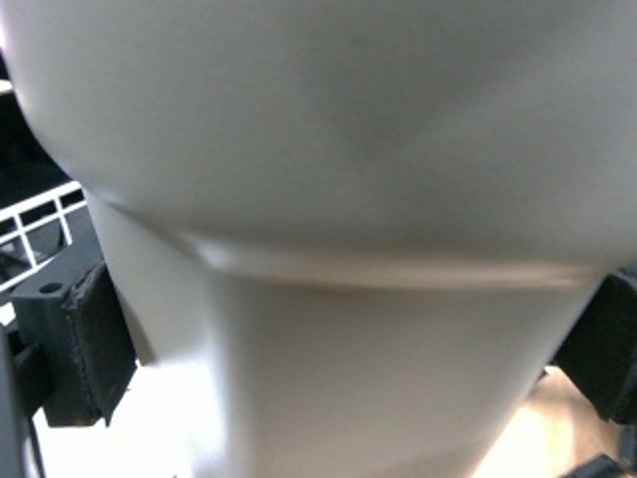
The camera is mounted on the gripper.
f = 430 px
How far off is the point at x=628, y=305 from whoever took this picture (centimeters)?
7.6 centimeters

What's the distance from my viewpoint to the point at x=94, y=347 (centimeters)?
7.5 centimeters

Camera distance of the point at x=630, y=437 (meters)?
0.338 meters

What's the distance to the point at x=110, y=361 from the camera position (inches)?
3.1 inches

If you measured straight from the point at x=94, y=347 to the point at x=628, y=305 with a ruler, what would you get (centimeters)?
9.3 centimeters

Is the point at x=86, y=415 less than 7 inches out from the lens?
yep

